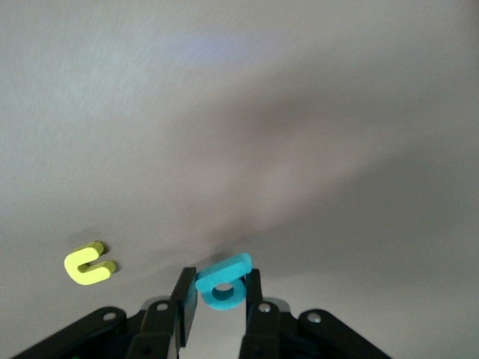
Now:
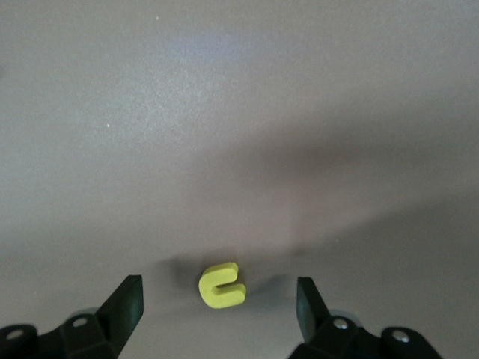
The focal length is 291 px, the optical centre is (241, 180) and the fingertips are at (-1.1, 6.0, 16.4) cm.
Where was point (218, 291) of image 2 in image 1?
[85, 269]
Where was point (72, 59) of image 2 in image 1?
out of view
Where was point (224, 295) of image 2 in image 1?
[91, 273]
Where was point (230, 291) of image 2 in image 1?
[96, 268]
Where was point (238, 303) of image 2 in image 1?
[103, 279]
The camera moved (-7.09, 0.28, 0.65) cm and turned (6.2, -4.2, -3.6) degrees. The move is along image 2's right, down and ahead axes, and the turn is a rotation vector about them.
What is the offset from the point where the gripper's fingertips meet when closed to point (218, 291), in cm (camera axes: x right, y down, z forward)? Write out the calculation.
In image 1: (85, 269)
Lens distortion: small
Corrected for the turn = (85, 269) rotated by (-6.2, 4.2, 3.6) degrees = (100, 291)
Shift in x = 100 - 218 = -118 px
Pixels from centre = 100 - 241 = -141 px
Depth = (focal length * move right - pixels from centre * move ahead) / shift = (291 * (-7.09) - (-141) * 0.65) / (-118) = (-2063.19 - (-91.65)) / (-118) = -1971.54 / (-118) = 16.7 cm
Right of the camera = (x - centre x) * depth / focal length = (218 - 241) * 16.7 / 291 = -1.3 cm
Down from the camera = (y - centre y) * depth / focal length = (291 - 180) * 16.7 / 291 = 6.4 cm
Offset = (right, down, depth) - fingertips = (-1.3, 6.4, 16.7) - (-1.1, 6.0, 16.4) = (-0.2, 0.4, 0.3) cm
Would the fingertips close on that exact spot? yes
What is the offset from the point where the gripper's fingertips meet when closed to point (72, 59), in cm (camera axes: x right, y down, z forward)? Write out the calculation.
In image 1: out of view, so can't triangulate
Depth by eye ≈ 15.6 cm
Right of the camera ≈ -9.2 cm
Down from the camera ≈ -6.6 cm
Offset = (right, down, depth) - fingertips = (-9.2, -6.6, 15.6) - (-1.1, 6.0, 16.4) = (-8.1, -12.6, -0.8) cm
Would the fingertips close on that exact spot? no
